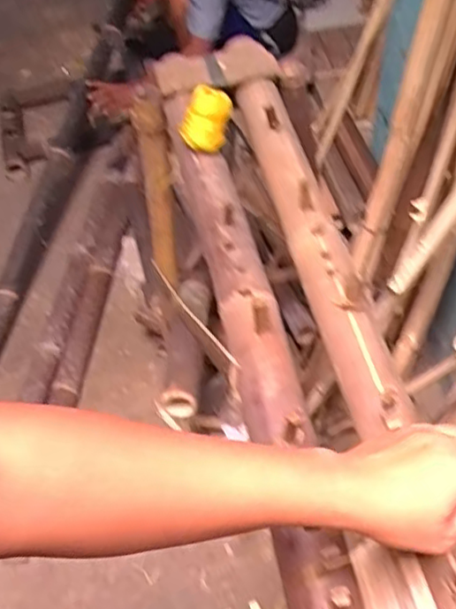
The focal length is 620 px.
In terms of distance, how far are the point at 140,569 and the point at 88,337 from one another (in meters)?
0.676

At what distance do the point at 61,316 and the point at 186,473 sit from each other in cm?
148.9

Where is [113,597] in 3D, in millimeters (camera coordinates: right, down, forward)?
(-256, 657, 1406)

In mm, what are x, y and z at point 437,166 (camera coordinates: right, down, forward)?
(375, -248, 1109)

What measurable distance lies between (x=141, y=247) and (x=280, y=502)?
162.3 cm

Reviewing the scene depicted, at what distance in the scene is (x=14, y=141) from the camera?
7.652ft

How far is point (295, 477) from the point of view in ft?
1.431

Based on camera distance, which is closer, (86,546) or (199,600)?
(86,546)

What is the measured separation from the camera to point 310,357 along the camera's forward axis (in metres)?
1.639

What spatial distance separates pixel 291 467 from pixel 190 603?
1118 millimetres

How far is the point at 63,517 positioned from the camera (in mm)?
375

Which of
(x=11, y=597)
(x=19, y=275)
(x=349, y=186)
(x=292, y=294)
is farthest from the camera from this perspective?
(x=349, y=186)

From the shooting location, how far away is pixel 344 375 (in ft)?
2.214

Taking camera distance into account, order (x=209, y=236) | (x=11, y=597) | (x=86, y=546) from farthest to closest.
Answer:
(x=11, y=597)
(x=209, y=236)
(x=86, y=546)

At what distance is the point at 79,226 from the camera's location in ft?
7.076

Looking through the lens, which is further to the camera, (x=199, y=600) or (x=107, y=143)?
(x=107, y=143)

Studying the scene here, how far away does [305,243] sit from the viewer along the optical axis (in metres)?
0.824

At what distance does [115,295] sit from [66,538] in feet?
5.242

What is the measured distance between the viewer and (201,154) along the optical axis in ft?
3.055

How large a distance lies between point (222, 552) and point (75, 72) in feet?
6.747

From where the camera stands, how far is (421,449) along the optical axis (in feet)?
1.509

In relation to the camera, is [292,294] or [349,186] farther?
[349,186]

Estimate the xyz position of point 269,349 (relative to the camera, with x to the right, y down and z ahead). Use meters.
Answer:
(0.049, 0.052, 0.718)
